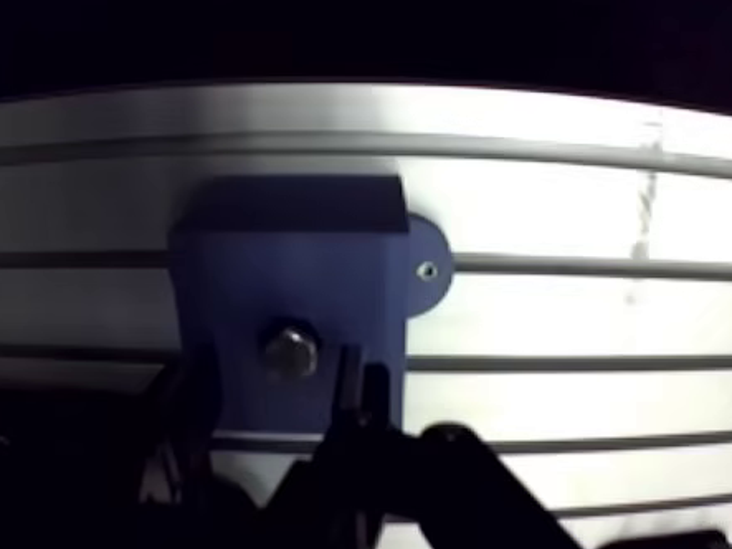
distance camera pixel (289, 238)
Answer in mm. 186 millimeters
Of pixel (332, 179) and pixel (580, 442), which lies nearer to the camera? pixel (332, 179)
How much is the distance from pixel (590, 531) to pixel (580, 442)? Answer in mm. 72 millimeters
